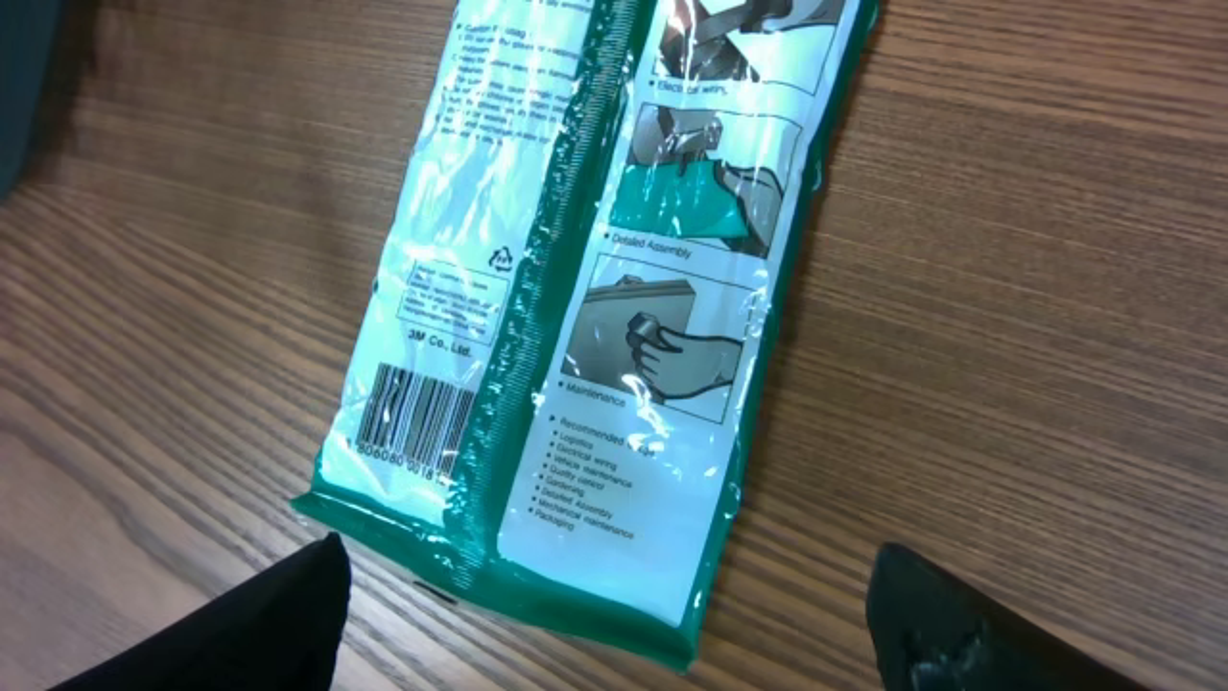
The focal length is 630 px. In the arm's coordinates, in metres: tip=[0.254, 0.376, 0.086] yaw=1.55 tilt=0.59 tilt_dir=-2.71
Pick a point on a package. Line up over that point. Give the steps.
Package: pixel (530, 463)
Going straight down, the gripper lands at: (696, 494)
Offset right in the image ≈ -0.051 m
Offset up in the image ≈ 0.008 m
Image right, in the arm's axes = (cos(yaw), sin(yaw)) = (cos(1.55), sin(1.55)) = (0.021, 1.000)
Image up, in the arm's axes = (-sin(yaw), cos(yaw)) = (-1.000, 0.021)
Move = offset right · image right + offset up · image up = -0.051 · (0.021, 1.000) + 0.008 · (-1.000, 0.021) = (-0.009, -0.051) m
New position = tip + move = (0.254, 0.376) + (-0.009, -0.051) = (0.245, 0.325) m
Distance to move = √((-0.009)² + (-0.051)²) = 0.052 m
Lined up to begin with (within 0.02 m)? 0.052 ≥ 0.02, so no
